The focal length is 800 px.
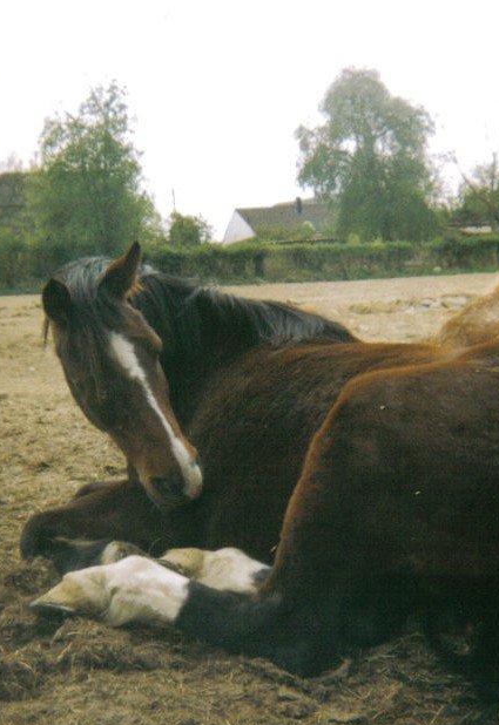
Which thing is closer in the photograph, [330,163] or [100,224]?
[100,224]

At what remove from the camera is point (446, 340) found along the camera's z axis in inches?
141

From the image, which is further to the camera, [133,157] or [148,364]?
[133,157]

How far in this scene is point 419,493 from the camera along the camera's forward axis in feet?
7.47

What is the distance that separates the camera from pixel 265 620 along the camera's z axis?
247 centimetres

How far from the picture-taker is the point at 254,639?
248 centimetres

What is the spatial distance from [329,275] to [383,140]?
5134 millimetres

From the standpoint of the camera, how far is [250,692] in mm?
2263

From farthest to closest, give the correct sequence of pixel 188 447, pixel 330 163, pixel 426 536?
pixel 330 163
pixel 188 447
pixel 426 536

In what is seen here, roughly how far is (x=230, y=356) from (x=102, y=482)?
3.02 feet

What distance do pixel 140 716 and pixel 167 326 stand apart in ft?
5.91

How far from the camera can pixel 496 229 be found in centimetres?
1528

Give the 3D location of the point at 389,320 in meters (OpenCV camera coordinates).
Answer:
(1.80, -0.55, 10.41)

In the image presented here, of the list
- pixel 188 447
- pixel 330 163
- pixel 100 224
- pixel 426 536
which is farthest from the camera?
pixel 330 163

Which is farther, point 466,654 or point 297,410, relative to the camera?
point 297,410

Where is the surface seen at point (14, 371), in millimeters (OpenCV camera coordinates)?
(-2618, 98, 8808)

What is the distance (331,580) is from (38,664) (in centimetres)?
92

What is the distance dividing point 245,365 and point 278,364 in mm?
197

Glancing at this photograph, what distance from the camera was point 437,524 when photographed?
89.9 inches

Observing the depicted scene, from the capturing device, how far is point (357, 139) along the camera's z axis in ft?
43.6

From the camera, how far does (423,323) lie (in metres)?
9.95

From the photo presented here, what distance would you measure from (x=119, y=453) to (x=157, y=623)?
264cm

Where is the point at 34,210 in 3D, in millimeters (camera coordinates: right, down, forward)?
(-1699, -1201, 6178)
